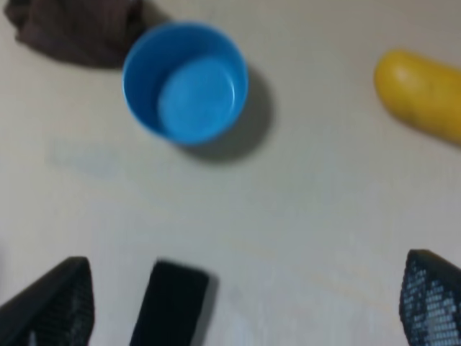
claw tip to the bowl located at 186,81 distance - 350 millimetres.
